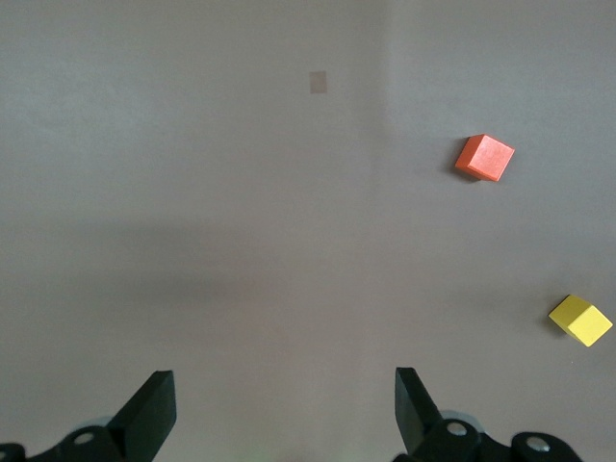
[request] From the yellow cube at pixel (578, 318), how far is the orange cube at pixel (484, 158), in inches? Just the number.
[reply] 11.1
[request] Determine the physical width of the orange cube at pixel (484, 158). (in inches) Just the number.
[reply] 2.3
